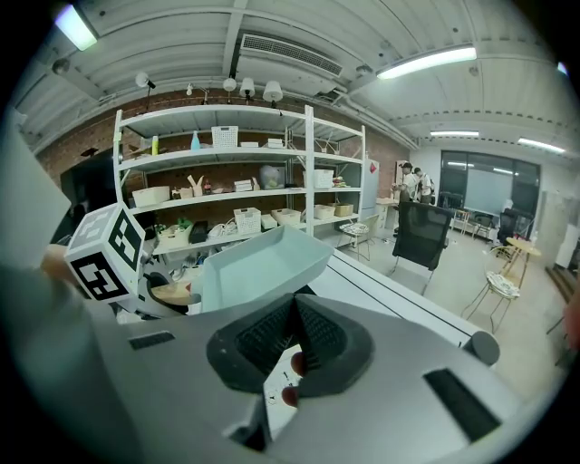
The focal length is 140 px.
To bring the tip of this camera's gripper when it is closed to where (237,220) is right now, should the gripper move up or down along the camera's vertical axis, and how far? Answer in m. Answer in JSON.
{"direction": "up", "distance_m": 0.129}

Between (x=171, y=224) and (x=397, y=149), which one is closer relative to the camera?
(x=171, y=224)

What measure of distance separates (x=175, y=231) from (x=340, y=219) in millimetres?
1976

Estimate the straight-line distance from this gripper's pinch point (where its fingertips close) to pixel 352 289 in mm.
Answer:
362

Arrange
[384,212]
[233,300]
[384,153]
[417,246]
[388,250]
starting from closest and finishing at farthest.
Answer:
[233,300], [417,246], [388,250], [384,212], [384,153]

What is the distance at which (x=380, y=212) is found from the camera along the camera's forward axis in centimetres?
259.7

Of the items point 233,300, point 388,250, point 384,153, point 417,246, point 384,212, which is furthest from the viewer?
point 384,153

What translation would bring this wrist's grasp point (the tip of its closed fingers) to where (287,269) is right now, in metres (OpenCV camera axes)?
(-0.003, 0.020, 0.130)

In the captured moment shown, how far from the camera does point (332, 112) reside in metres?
2.067

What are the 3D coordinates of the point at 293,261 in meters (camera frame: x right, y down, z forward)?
(0.000, 0.063, 0.254)

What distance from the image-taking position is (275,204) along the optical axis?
2100 mm

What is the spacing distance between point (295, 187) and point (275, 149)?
489mm

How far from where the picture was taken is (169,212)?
1453 millimetres

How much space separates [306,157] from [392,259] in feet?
6.722

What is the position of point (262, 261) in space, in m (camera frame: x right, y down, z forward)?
(-0.064, 0.068, 0.272)

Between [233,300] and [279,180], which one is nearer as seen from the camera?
[233,300]

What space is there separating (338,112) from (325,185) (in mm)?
1868

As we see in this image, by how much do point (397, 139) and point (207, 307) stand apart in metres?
4.853

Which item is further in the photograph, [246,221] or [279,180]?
[279,180]

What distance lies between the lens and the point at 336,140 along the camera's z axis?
2155 mm

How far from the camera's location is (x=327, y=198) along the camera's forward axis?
248.9 centimetres

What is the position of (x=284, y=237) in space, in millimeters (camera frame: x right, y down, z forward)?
(-22, 23, 322)

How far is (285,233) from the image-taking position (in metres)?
0.319

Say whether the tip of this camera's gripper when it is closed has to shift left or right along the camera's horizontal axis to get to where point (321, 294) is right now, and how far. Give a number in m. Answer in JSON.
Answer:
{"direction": "right", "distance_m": 0.090}

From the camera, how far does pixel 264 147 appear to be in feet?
4.203

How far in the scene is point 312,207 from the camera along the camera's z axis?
1.649 meters

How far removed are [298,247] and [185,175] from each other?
197.4cm
